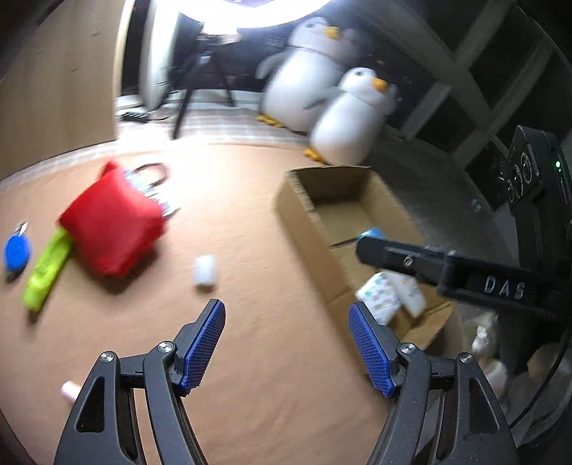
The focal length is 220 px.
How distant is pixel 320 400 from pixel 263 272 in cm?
15.7

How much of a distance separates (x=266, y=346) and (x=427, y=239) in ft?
1.333

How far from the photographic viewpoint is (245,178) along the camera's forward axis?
30.8 cm

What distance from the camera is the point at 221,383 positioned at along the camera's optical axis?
0.169 m

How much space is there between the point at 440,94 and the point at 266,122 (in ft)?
2.295

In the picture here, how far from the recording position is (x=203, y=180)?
28.1 cm

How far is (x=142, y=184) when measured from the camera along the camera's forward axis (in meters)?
0.240

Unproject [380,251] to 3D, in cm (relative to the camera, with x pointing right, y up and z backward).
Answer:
(5.5, -0.4, -12.2)

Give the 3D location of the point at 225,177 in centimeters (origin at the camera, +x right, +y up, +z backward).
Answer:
(-8.9, 9.6, -29.7)

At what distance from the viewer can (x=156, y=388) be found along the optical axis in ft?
0.161

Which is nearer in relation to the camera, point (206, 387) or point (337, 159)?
point (206, 387)

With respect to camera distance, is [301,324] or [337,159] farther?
[337,159]

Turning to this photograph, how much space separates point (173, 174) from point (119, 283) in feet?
0.547

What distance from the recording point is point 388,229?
325mm

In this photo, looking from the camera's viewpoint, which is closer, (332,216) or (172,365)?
(172,365)

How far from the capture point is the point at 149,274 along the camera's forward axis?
0.643ft

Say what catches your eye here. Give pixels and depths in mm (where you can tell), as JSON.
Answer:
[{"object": "box", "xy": [297, 200], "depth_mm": 238}, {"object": "small white cylinder", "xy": [205, 270], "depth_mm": 211}, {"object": "blue round tag", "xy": [16, 251]}, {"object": "red pouch", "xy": [114, 225], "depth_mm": 165}]

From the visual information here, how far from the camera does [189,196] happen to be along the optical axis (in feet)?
0.851
